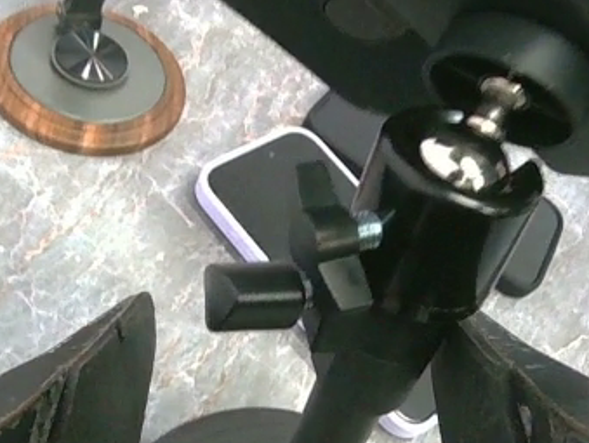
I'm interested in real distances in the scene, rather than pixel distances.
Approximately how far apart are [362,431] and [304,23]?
0.078m

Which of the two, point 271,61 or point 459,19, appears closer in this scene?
point 459,19

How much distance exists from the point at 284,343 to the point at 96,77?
148 millimetres

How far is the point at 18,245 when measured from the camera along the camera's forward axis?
26.6 centimetres

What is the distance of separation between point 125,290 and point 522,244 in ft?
0.687

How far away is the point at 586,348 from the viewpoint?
0.353m

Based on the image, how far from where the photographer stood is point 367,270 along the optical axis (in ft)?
0.352

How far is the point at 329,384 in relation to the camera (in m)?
0.127

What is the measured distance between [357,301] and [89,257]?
7.63 inches

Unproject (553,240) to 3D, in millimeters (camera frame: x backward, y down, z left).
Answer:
(-374, 11, -143)

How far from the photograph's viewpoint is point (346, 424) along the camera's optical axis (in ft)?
0.432

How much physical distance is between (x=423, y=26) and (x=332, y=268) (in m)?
0.039

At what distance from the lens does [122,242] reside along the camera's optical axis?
28.5 cm

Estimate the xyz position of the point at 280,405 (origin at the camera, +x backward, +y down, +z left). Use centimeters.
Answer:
(-27.0, 7.3, 0.5)

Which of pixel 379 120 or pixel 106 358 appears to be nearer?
pixel 106 358

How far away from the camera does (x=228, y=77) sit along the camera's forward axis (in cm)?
36.5

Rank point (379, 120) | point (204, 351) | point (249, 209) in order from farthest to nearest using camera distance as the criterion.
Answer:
point (379, 120), point (249, 209), point (204, 351)

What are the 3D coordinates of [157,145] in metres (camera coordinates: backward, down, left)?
(-0.321, -0.036, 0.064)

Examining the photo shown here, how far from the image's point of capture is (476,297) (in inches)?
4.35

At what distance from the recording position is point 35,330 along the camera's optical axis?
0.820ft

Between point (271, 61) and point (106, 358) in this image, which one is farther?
point (271, 61)

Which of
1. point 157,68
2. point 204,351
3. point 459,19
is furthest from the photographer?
point 157,68

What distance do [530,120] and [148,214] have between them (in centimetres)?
21.8
